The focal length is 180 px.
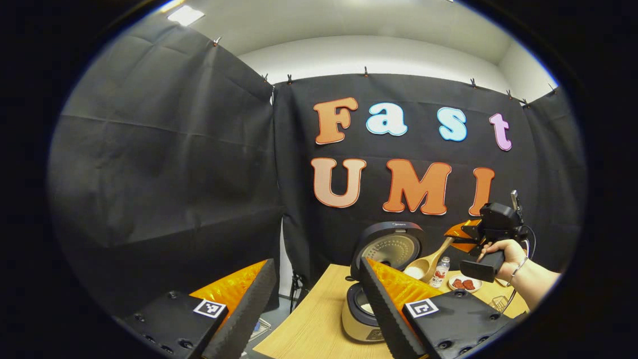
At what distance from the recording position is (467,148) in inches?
29.62

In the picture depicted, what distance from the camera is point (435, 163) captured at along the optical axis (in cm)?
81.8

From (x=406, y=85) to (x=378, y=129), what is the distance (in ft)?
1.329

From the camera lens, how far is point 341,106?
40.03 inches

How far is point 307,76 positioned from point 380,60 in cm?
54.4

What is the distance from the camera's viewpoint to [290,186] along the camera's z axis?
1.111 meters

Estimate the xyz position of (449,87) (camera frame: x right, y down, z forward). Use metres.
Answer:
(0.837, -0.673, 0.785)

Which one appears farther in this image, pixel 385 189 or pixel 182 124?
pixel 385 189

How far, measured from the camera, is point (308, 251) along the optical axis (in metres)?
1.144

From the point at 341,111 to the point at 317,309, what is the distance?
1.147 meters

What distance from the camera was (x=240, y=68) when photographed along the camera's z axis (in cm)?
75.3

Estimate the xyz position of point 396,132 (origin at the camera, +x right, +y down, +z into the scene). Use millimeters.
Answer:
(429, -297, 909)

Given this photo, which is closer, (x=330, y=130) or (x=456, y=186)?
(x=456, y=186)

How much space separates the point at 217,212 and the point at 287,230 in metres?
0.580

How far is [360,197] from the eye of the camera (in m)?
0.958

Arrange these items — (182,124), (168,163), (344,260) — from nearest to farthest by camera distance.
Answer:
(168,163) → (182,124) → (344,260)

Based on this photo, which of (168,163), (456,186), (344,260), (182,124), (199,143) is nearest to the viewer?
(168,163)

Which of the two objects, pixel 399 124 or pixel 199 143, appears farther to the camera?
pixel 399 124

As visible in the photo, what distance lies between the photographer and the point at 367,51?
0.990 m

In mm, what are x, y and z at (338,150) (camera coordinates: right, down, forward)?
(110, -190, 1015)

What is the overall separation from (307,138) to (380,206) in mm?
622

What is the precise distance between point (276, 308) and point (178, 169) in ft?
4.568

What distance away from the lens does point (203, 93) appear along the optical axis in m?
0.548
